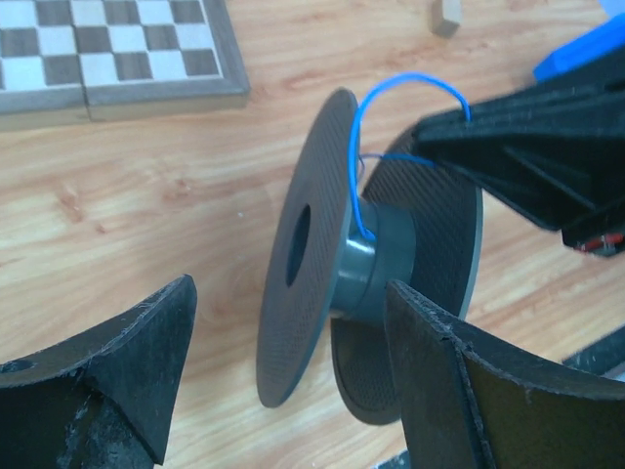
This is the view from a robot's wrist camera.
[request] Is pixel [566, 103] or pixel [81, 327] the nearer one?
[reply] Looks like pixel [566, 103].
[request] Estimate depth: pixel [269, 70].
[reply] I'd estimate 43.8 centimeters.
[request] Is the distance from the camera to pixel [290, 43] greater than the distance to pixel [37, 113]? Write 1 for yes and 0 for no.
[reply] 1
